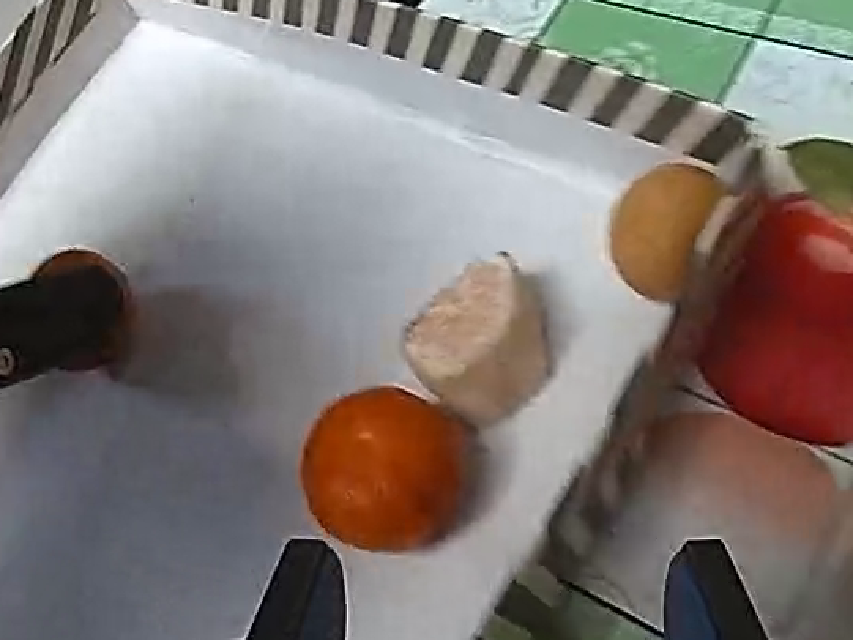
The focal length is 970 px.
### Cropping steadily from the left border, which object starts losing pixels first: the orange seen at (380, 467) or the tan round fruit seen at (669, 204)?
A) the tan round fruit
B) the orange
B)

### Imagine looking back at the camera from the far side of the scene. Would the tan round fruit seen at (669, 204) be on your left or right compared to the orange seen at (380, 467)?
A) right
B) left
B)

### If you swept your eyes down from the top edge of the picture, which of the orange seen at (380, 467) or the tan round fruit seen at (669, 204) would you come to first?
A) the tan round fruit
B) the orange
A)

